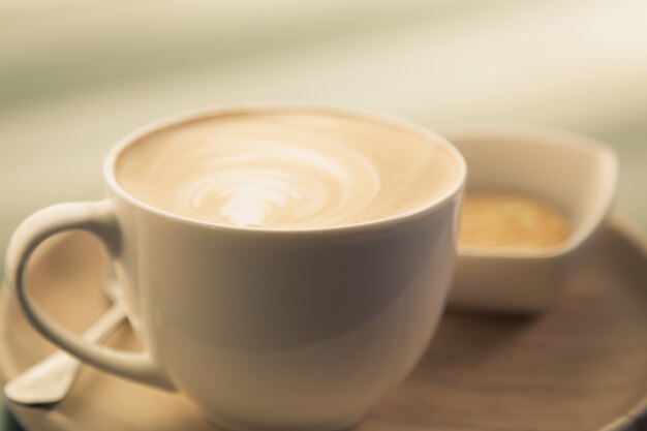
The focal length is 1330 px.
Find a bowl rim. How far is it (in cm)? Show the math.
Pixel: (553, 141)
Edge pixels: (445, 124), (603, 221)
Apparent size = √((603 − 445)² + (221 − 124)²) = 185 px
True size ≈ 6.3 cm
Distance from the camera = focal length × true size ÷ apparent size = 1330 × 6.3 ÷ 185 = 45.3 cm
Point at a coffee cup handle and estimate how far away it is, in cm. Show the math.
Pixel: (40, 319)
Edge pixels: (38, 212), (131, 379)
Apparent size = √((131 − 38)² + (379 − 212)²) = 191 px
True size ≈ 4.7 cm
Distance from the camera = focal length × true size ÷ apparent size = 1330 × 4.7 ÷ 191 = 32.7 cm
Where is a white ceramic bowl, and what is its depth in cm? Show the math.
Pixel: (538, 178)
Edge pixels: (505, 310), (553, 130)
Apparent size = √((553 − 505)² + (310 − 130)²) = 186 px
True size ≈ 6.2 cm
Distance from the camera = focal length × true size ÷ apparent size = 1330 × 6.2 ÷ 186 = 44.3 cm
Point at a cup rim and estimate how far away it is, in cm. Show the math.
Pixel: (274, 109)
Edge pixels: (106, 158), (466, 171)
Apparent size = √((466 − 106)² + (171 − 158)²) = 360 px
True size ≈ 9.5 cm
Distance from the camera = focal length × true size ÷ apparent size = 1330 × 9.5 ÷ 360 = 35.1 cm
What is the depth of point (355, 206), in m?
0.329
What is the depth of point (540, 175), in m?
0.459
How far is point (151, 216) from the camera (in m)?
0.312
